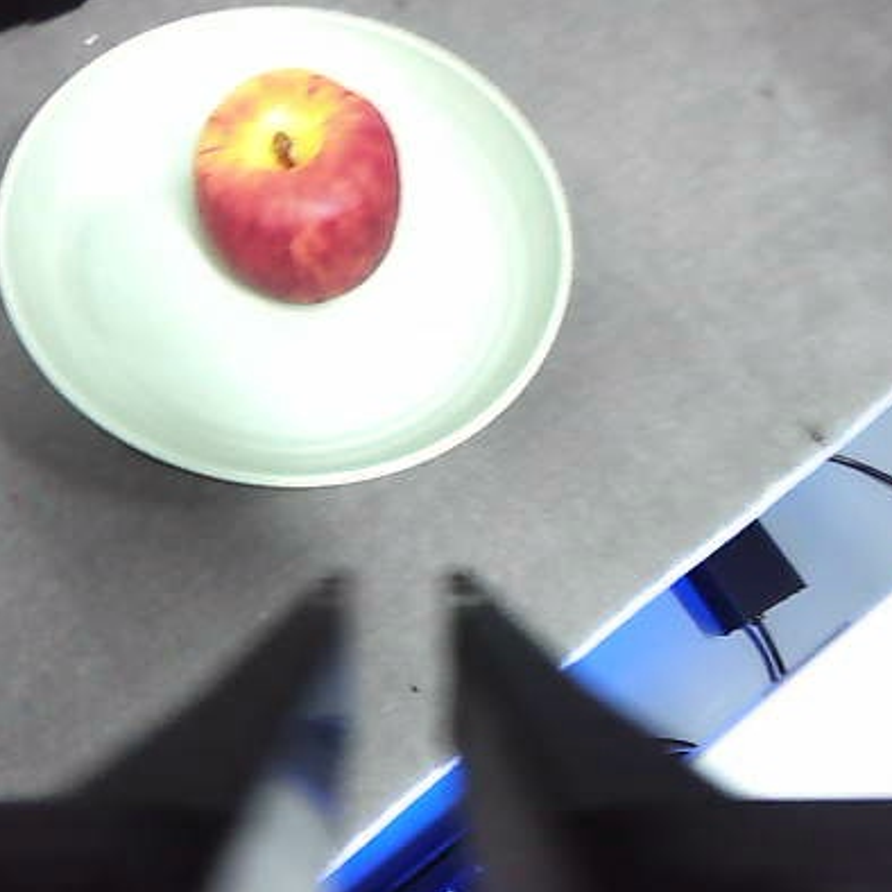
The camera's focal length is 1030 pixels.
Question: Would you mind estimating how wide the apple is (cm)? Answer in JSON.
Answer: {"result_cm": 6.8}

Question: how far is it the apple at column 297, row 166 to the green plate at column 232, row 383
(Unit: cm) Answer in JSON.
Answer: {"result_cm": 7.7}

